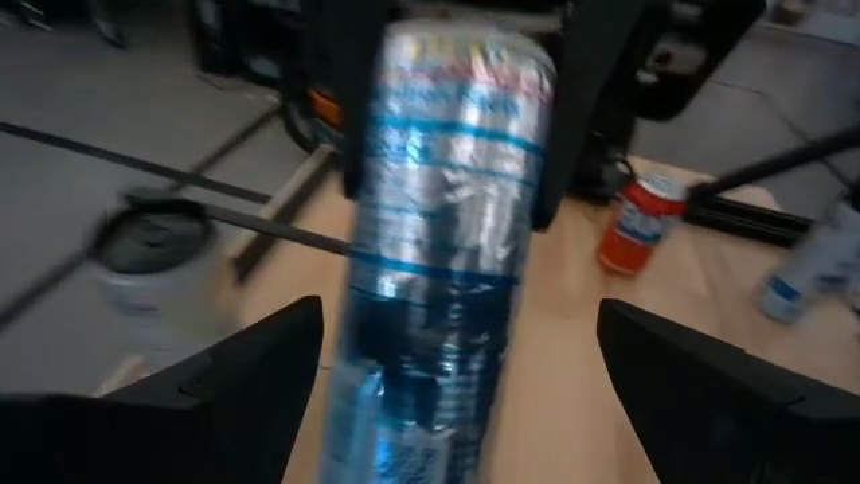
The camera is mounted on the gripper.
Along the gripper's pointing direction, would the can at (649, 210) lie beyond a 800 millimetres advance? Answer in JSON.
Answer:
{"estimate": false}
how much left or right till im lined up with the can at (649, 210)
Use millimeters. Answer in JSON. Positive means left.
Answer:
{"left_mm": -230}
